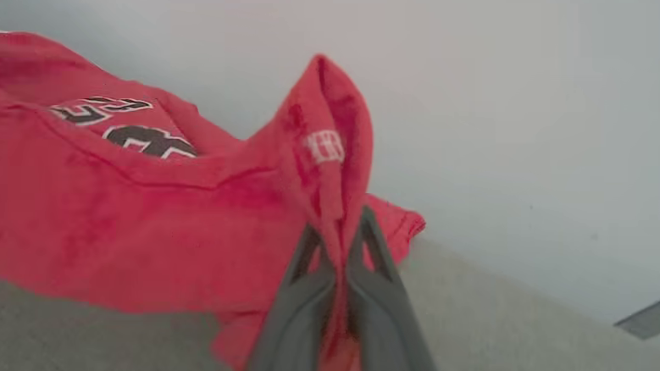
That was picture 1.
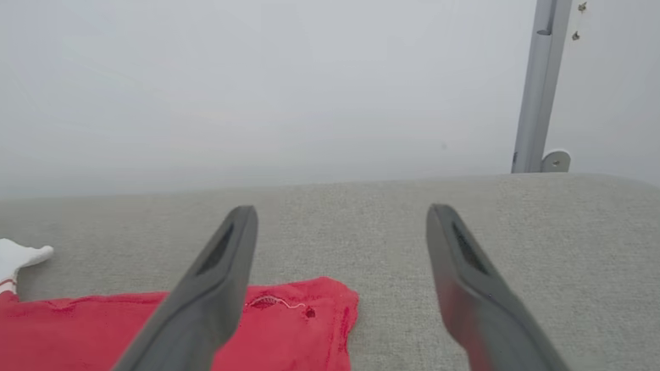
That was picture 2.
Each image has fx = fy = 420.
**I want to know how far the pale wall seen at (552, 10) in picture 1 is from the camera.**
Roughly 0.271 metres

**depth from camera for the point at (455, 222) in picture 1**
Roughly 0.455 metres

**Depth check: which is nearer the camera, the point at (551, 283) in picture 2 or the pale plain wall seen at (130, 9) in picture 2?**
The point at (551, 283) in picture 2

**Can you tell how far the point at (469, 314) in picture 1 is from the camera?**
Roughly 0.289 metres

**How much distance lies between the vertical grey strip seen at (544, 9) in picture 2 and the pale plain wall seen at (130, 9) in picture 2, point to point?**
Roughly 0.533 metres

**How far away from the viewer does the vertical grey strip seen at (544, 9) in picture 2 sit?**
Roughly 0.526 metres

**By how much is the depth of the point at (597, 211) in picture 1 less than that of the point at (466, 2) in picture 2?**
0.096 metres

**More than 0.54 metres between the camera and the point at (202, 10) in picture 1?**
No

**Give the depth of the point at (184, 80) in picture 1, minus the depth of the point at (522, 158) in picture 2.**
-0.212 metres

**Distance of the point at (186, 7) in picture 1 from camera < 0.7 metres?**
Yes

